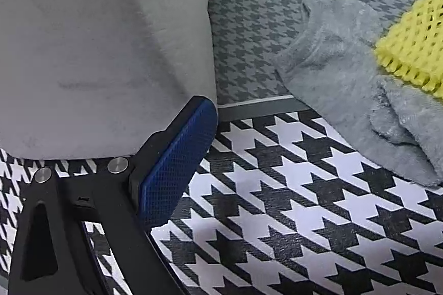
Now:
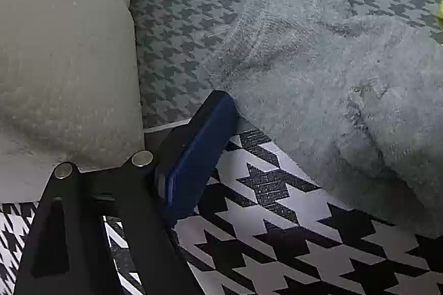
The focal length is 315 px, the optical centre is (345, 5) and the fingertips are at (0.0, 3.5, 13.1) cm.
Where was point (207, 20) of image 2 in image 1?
[273, 33]
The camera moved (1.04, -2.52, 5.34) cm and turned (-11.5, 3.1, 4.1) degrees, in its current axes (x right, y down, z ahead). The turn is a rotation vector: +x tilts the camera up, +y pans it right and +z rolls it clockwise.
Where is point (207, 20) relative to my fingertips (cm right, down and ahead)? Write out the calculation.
Same point in image 1: (273, 33)
Lens distortion: too large to triangulate
Depth ~ 14.5 cm
Right of the camera ~ -6.8 cm
Down from the camera ~ 0.7 cm
From the fingertips = (right, down, depth) - fingertips = (-6.8, 0.7, 14.5) - (0.0, 3.5, 13.1) = (-6.8, -2.8, 1.4) cm
If I closed now, would that point be between the fingertips? no
